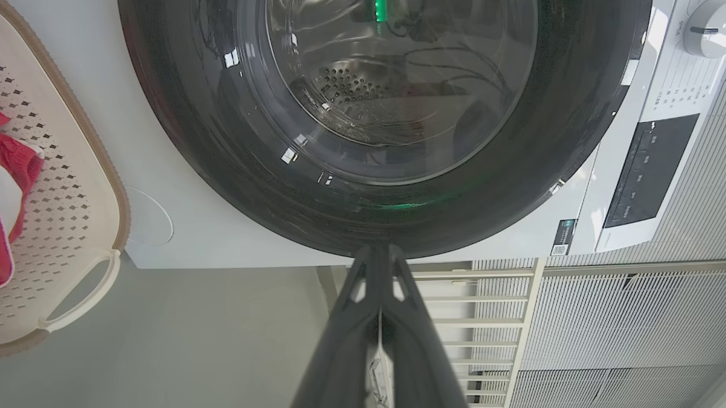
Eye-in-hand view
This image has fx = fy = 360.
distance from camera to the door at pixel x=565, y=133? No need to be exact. 33 cm
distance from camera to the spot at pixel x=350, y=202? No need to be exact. 41 cm
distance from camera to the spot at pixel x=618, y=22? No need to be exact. 26 cm
